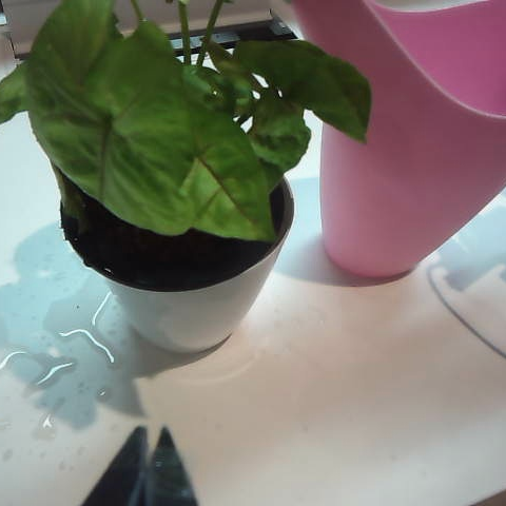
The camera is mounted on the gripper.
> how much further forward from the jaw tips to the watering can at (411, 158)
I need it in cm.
Approximately 21.5 cm.
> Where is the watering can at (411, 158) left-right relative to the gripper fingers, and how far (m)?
Something like 0.134 m right.
